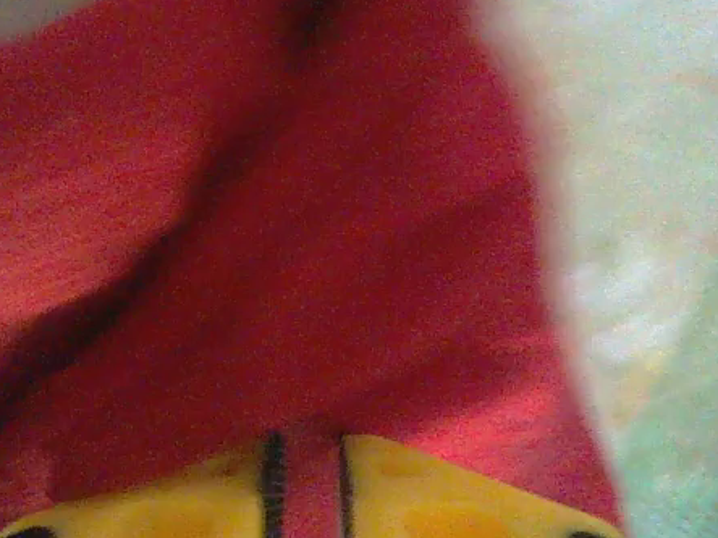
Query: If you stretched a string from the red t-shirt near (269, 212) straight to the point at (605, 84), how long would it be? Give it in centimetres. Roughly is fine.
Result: 8
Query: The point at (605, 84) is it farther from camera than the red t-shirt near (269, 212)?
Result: Yes.
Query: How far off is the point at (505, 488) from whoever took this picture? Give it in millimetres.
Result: 76
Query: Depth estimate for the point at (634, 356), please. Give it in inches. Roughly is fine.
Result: 8
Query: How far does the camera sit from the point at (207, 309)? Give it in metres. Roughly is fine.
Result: 0.09
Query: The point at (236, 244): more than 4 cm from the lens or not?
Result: Yes.
